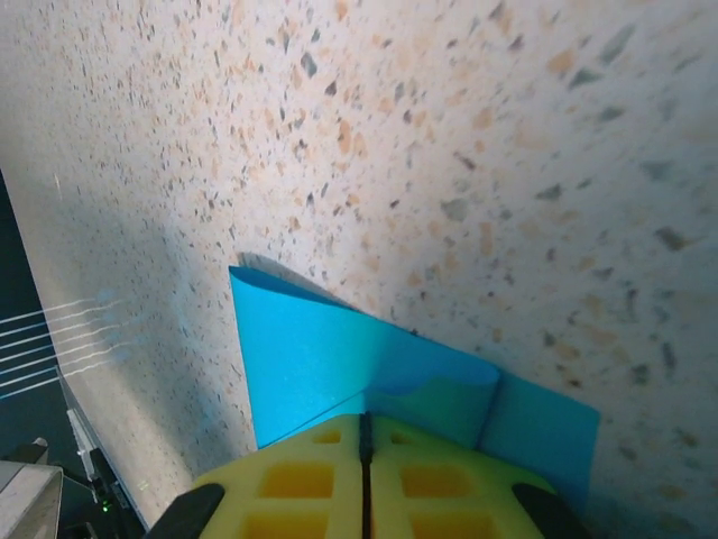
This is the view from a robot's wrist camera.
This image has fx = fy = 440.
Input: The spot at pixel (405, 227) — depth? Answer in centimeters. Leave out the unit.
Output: 7.4
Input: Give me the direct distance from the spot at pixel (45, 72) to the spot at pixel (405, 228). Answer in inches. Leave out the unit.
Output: 10.1
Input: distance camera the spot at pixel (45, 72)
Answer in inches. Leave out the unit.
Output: 9.1
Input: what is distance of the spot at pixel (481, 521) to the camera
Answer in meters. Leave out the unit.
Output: 0.056
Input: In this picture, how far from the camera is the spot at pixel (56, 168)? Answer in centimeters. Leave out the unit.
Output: 27.8
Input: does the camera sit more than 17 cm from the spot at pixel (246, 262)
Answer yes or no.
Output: No.
